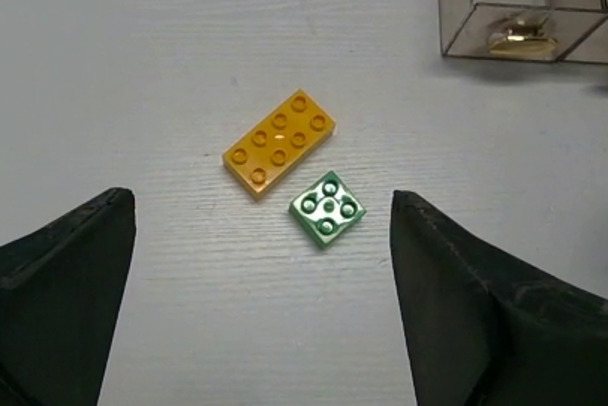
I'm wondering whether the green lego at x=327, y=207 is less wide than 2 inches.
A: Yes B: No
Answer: A: Yes
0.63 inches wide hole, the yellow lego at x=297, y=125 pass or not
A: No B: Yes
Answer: A: No
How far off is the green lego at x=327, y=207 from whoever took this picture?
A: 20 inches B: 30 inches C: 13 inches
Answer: C: 13 inches
